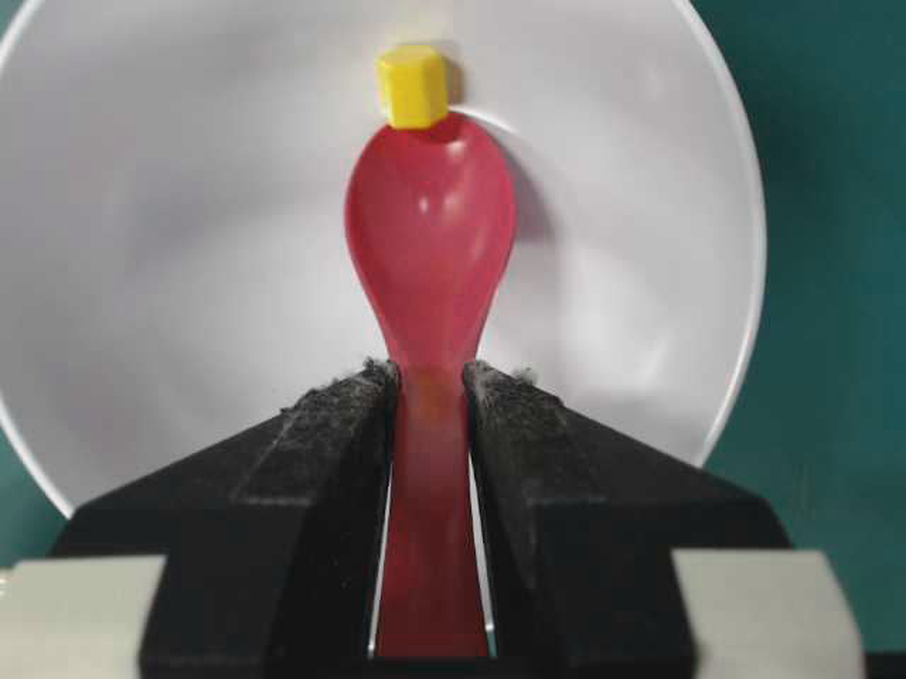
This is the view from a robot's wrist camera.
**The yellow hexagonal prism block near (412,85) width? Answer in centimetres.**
1.6 cm

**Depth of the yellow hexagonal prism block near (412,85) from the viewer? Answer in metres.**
0.197 m

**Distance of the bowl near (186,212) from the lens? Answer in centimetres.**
22.0 cm

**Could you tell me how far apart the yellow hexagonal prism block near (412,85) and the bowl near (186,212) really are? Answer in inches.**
2.5 in

